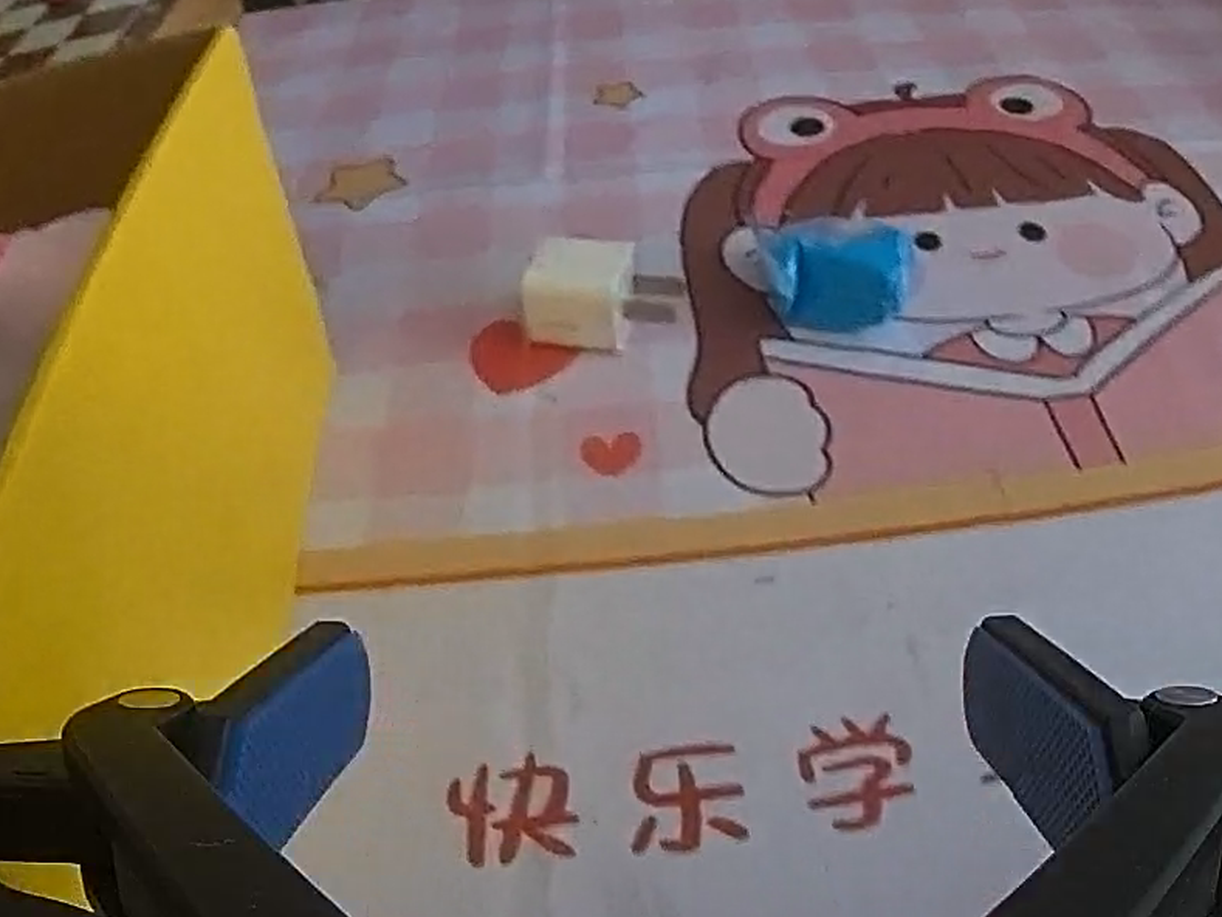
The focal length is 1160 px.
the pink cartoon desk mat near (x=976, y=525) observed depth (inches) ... 11.2
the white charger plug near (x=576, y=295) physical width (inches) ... 1.3
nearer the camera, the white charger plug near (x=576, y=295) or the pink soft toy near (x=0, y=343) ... pink soft toy
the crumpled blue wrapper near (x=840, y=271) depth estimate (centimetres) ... 33.1
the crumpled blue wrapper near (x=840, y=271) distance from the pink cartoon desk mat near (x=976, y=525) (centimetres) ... 8.7
